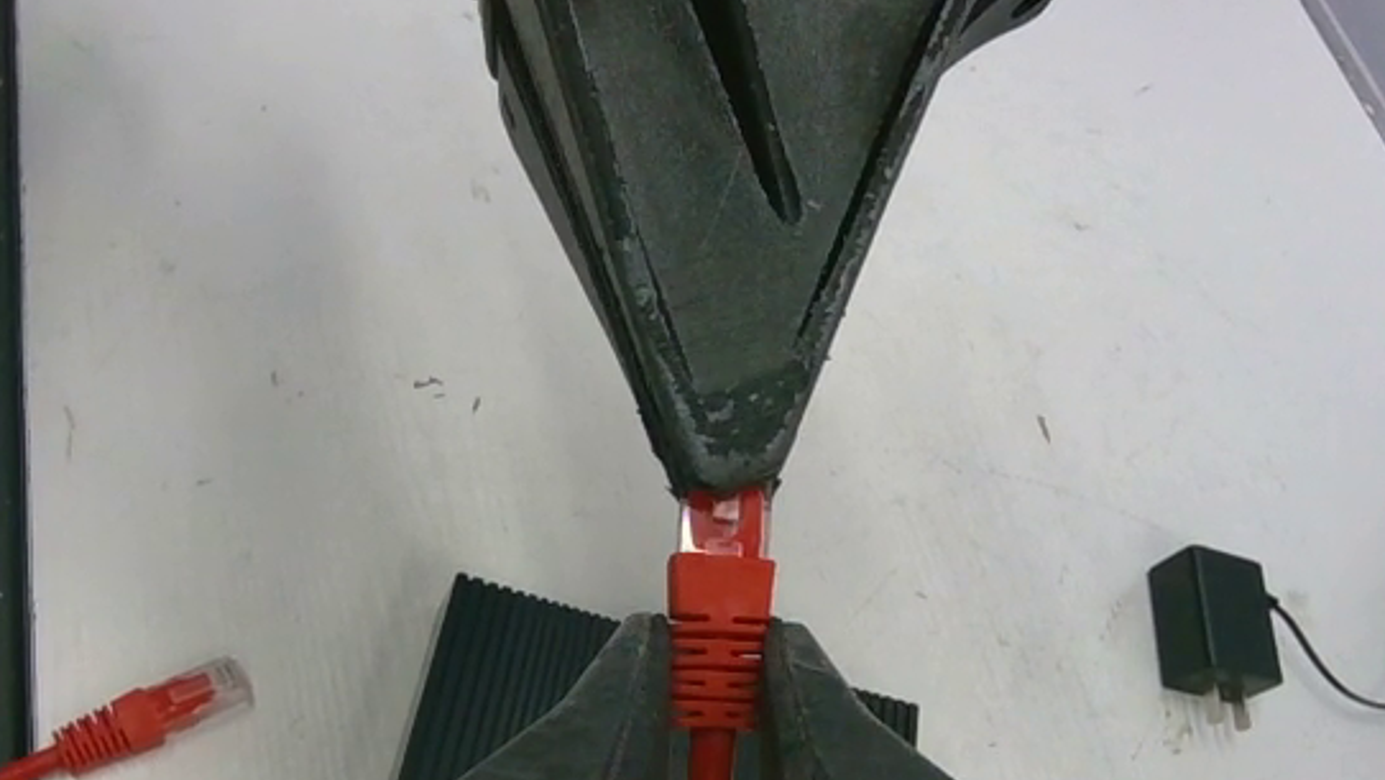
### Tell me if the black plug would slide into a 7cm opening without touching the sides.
yes

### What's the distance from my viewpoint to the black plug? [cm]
39.8cm

